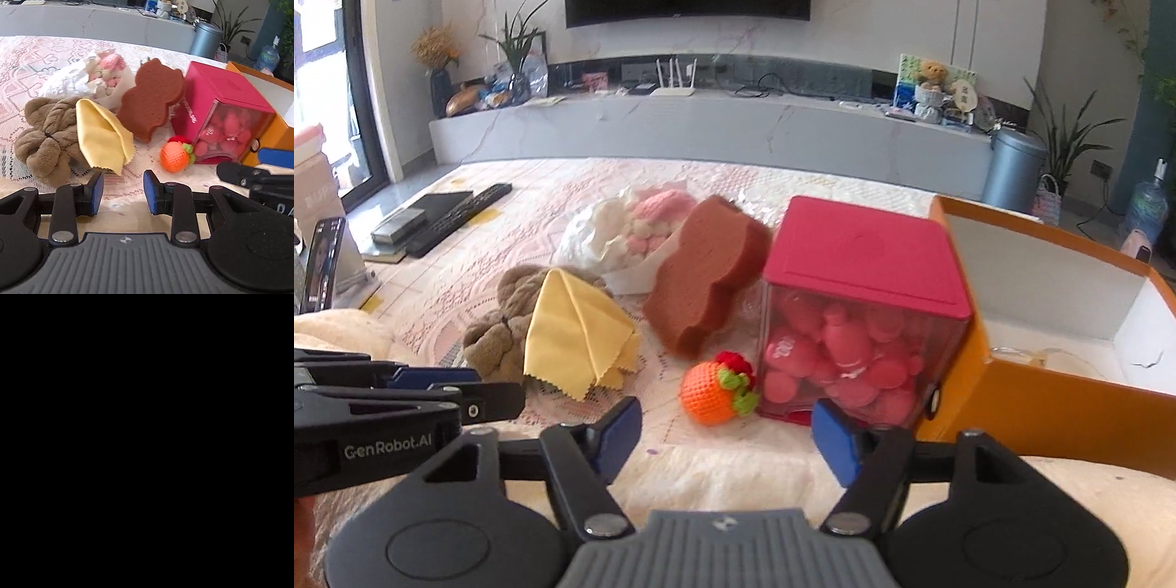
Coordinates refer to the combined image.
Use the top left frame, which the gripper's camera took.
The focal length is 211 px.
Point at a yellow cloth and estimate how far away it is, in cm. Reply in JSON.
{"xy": [102, 134], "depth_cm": 24.6}
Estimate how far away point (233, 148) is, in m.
0.313
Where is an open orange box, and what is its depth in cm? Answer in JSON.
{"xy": [293, 132], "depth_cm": 25.3}
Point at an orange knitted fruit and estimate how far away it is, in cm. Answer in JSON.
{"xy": [175, 157], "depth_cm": 28.0}
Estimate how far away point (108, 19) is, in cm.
165.3
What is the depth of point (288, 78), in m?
2.299
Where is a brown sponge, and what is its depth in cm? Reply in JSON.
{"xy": [152, 100], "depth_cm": 31.4}
